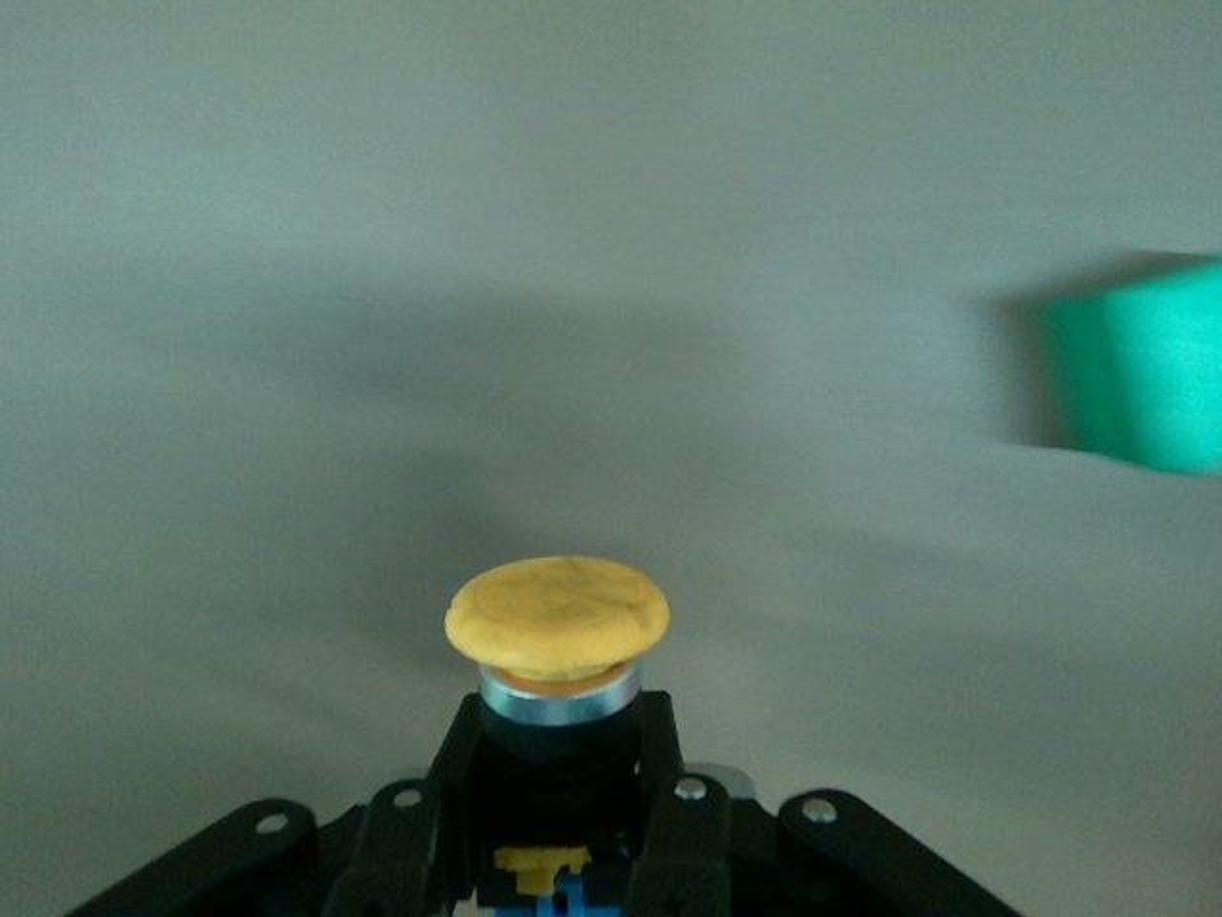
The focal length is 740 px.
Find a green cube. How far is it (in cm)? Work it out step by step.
Pixel: (1135, 352)
Edges: (1132, 285), (1132, 461)
Apparent size = 461 - 285 = 176 px
Actual size: about 4.8 cm
Depth = focal length * actual size / apparent size = 740 * 4.8 / 176 = 20.2 cm
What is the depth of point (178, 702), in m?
0.290
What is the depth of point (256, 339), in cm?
26.2
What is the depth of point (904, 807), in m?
0.261
